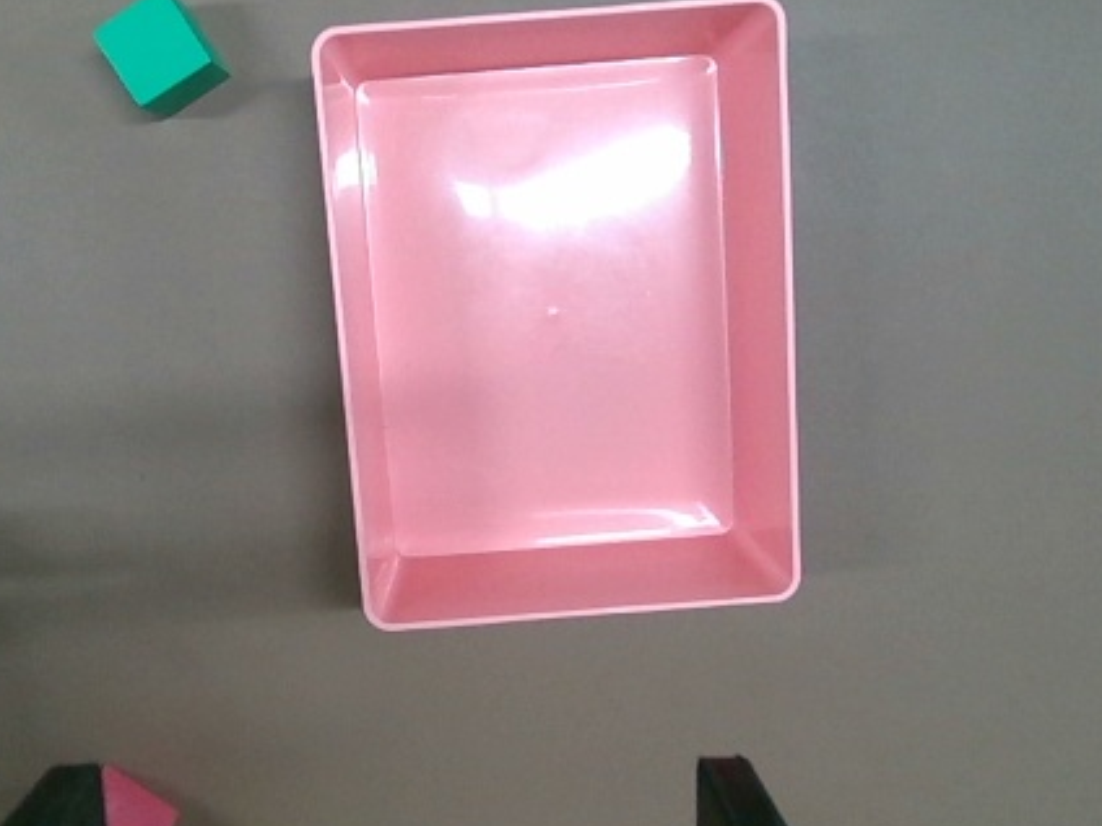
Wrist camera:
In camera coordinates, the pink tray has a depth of 61 cm.
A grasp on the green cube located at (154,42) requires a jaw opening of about 5 cm.
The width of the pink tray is 24 cm.
